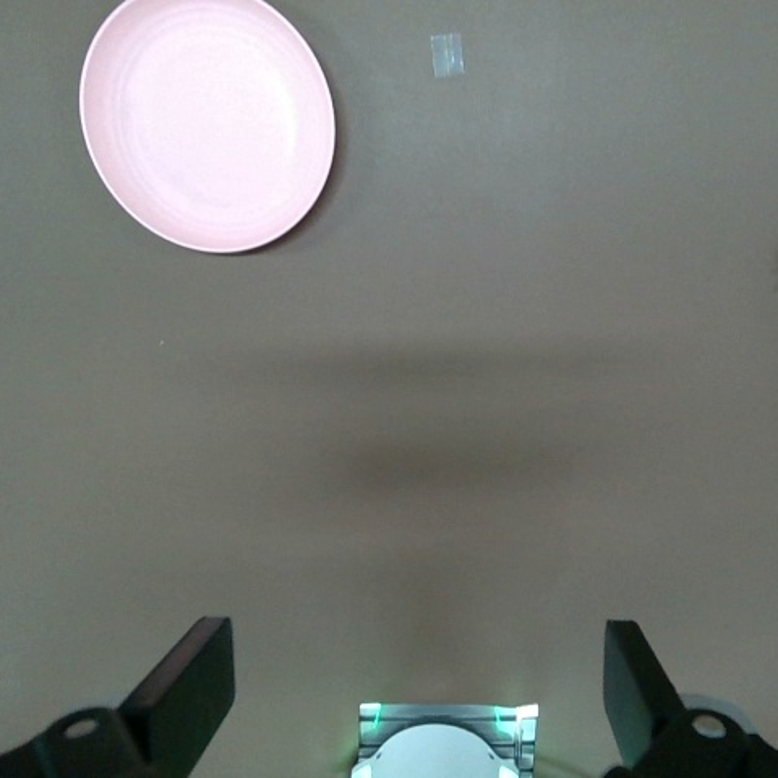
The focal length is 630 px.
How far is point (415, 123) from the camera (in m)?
0.516
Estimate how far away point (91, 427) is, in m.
0.592
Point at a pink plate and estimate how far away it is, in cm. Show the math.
Pixel: (208, 125)
Endpoints: (81, 127), (334, 127)
Size in the image = 334 - 81 = 253 px
Actual size ≈ 19.8 cm
Depth = focal length · actual size / size in the image = 630 · 19.8 / 253 = 49.3 cm
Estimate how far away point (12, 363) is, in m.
0.574
